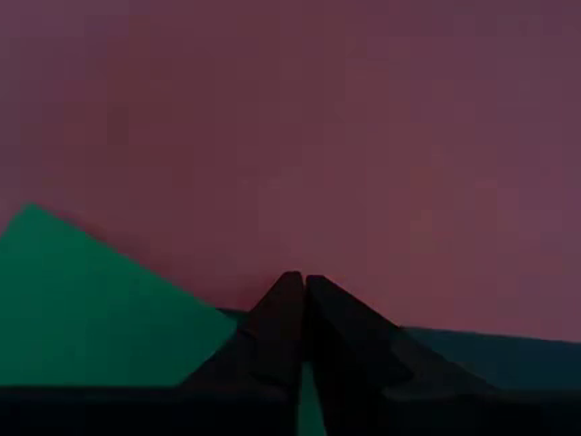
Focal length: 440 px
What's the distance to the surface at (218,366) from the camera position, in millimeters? about 61 mm
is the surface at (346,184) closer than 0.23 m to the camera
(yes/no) yes
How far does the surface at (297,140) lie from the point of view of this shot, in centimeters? about 12.6 cm
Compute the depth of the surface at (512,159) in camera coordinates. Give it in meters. about 0.144 m
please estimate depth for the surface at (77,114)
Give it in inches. about 4.4 in
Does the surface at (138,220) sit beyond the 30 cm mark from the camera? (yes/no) no
